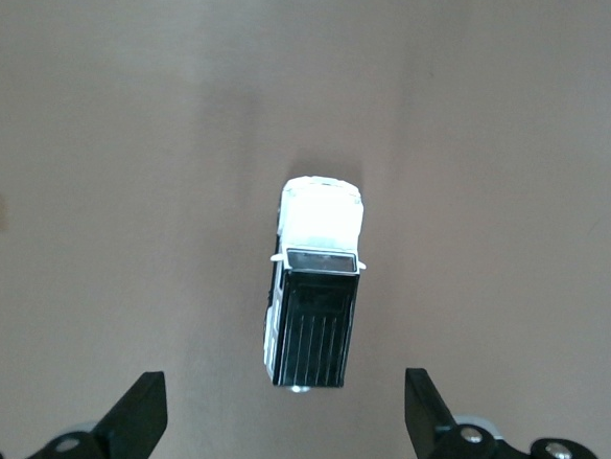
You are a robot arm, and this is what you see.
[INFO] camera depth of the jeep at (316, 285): 0.232 meters
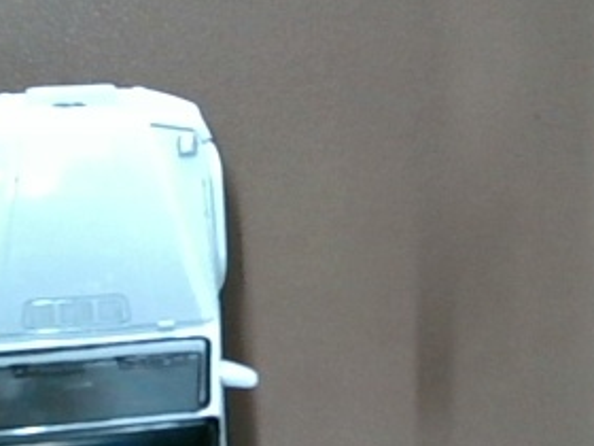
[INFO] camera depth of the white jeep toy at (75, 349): 0.131 meters
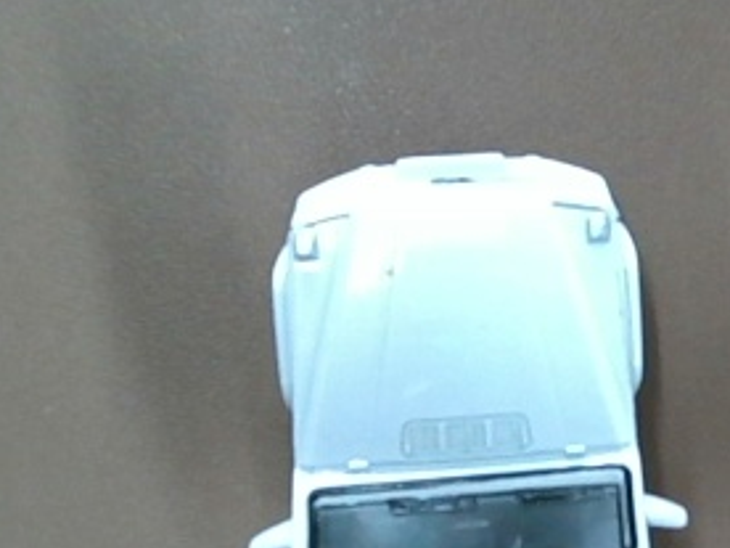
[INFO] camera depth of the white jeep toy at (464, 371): 0.133 meters
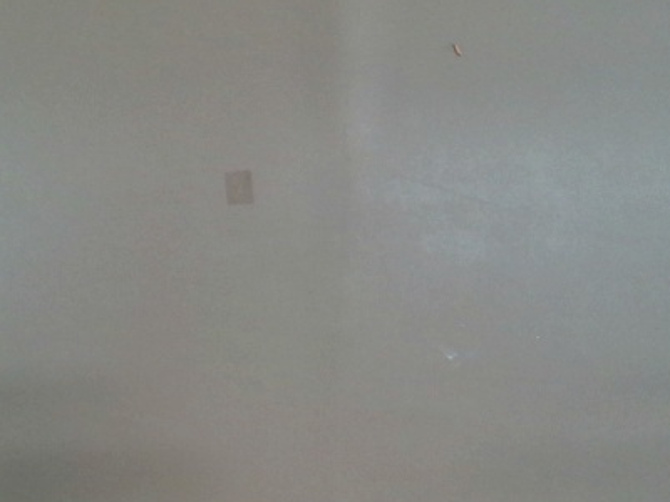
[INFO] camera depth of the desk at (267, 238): 0.580 meters
